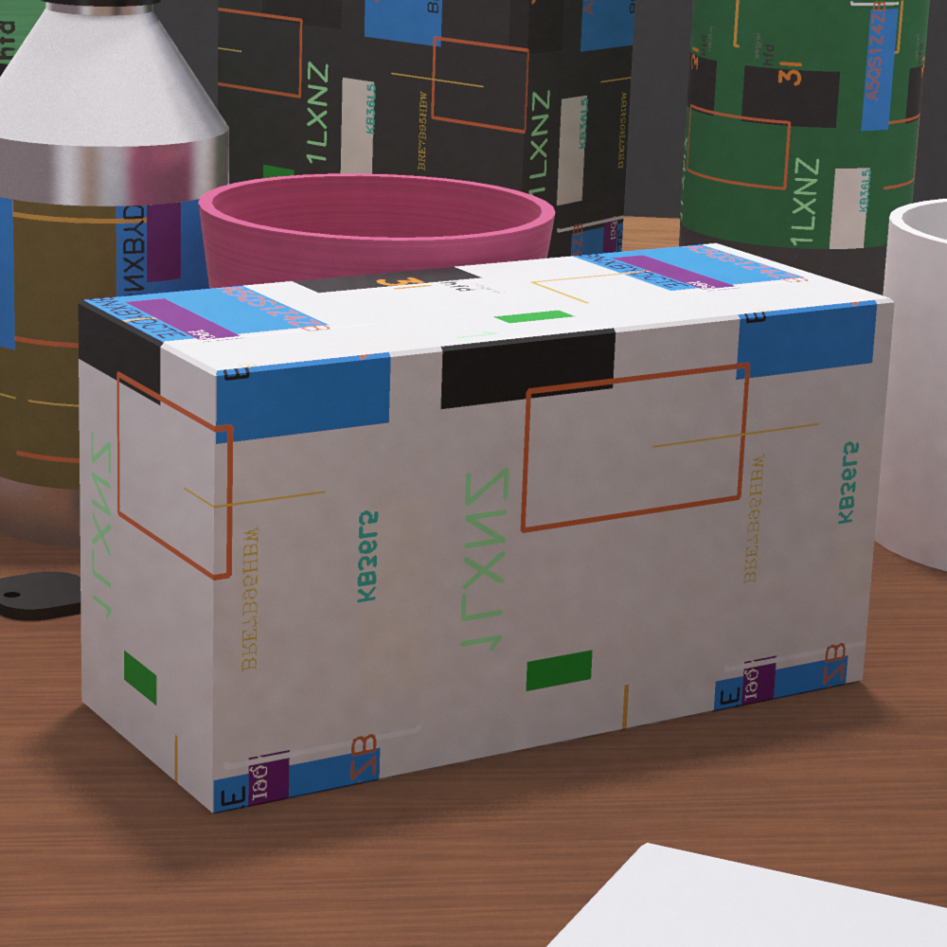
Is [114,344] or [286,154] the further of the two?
[286,154]

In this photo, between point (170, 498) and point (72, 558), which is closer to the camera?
point (170, 498)

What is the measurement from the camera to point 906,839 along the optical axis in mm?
482

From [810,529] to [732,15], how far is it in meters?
0.30

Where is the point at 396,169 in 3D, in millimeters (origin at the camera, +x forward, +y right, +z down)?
(875, -27, -105)

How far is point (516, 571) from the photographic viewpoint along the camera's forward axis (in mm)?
502

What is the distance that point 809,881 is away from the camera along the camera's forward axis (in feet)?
1.20

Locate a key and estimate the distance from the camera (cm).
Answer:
[40,596], 58.7 cm

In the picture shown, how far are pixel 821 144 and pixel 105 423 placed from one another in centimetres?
36.2

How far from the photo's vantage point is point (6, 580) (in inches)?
23.50

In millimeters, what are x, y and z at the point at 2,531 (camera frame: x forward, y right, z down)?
(639, -118, 15)

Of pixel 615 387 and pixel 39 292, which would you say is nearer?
pixel 615 387

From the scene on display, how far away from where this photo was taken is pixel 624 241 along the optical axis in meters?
1.02

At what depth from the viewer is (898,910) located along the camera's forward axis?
35.8cm

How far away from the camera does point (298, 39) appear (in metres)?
0.89

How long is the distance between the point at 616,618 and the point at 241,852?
0.10 m

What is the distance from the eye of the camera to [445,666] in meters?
0.50

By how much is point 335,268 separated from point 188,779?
123mm
